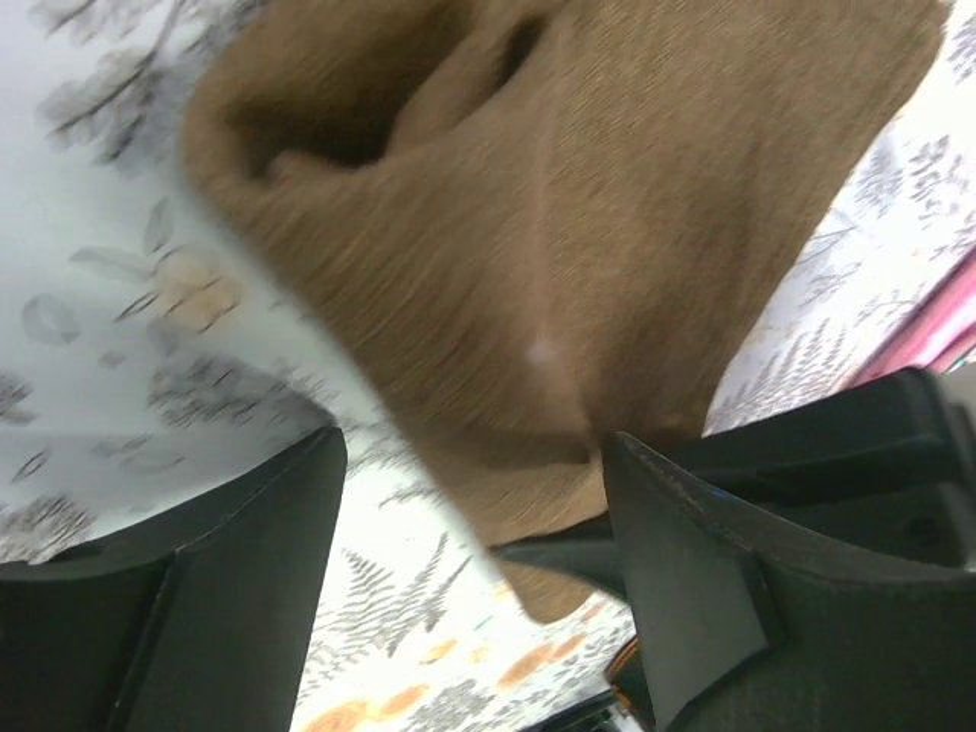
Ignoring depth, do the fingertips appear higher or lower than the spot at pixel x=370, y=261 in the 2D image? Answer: Lower
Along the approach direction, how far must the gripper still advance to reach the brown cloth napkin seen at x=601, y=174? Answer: 4.8 cm
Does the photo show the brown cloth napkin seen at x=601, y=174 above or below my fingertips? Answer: Above
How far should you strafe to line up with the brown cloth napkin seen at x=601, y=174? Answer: Right by 3.2 cm
